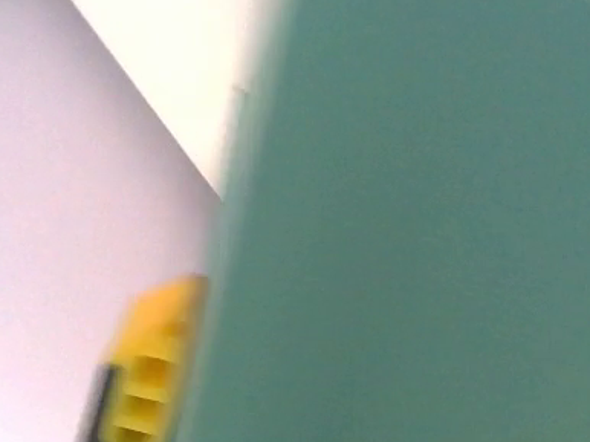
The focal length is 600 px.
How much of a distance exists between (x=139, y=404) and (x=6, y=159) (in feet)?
2.018

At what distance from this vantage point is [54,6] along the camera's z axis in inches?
29.36

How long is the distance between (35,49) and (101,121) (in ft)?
0.410

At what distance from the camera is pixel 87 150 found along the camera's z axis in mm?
727

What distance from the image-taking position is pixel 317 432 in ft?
0.181

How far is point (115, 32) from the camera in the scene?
2.132 feet

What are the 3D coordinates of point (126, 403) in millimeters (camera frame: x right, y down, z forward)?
(-54, 58, 184)

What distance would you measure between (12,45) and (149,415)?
2.248ft

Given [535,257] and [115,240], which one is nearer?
[535,257]

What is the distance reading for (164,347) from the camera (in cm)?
17.9

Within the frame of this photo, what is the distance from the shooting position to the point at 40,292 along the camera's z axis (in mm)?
684

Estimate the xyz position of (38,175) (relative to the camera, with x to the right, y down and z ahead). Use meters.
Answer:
(-0.316, -0.057, 0.708)

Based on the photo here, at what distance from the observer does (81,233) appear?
2.321ft

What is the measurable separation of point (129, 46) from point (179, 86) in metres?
0.096

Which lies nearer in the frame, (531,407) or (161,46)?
(531,407)

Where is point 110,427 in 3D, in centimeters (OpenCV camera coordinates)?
(-5.9, 6.6, 18.3)

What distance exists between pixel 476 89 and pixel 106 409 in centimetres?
17.6

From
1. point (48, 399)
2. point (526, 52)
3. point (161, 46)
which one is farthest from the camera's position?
point (48, 399)

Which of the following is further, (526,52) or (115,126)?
(115,126)

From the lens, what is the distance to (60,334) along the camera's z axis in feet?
2.234

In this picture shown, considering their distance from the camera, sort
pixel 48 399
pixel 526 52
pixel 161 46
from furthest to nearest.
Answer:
pixel 48 399, pixel 161 46, pixel 526 52

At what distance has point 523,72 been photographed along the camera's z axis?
0.049 meters

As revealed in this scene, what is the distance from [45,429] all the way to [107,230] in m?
0.246
